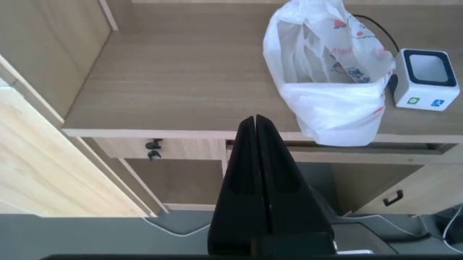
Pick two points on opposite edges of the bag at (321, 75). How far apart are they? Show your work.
Physical size ≈ 22.7 cm
Opposite edges: (283, 98), (381, 42)
Apparent size = sqrt((381 - 283)^2 + (98 - 42)^2) = 113 px
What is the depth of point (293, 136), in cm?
46.5
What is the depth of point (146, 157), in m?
0.58
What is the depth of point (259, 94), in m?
0.51
